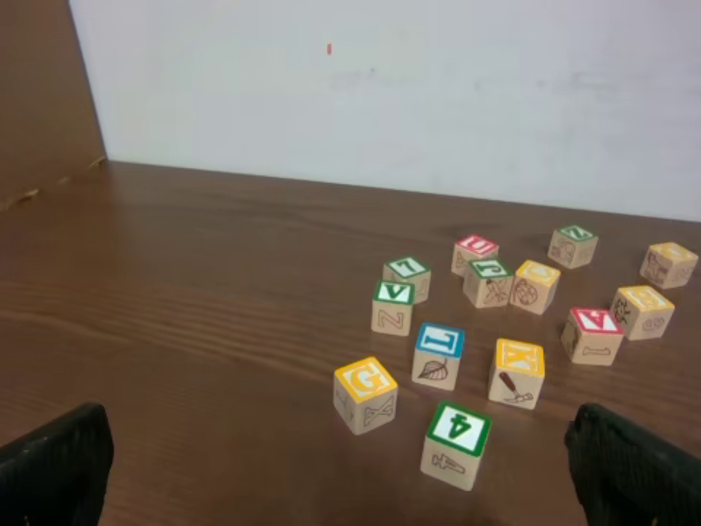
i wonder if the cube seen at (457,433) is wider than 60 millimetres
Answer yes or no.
No
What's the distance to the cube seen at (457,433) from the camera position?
10.2 inches
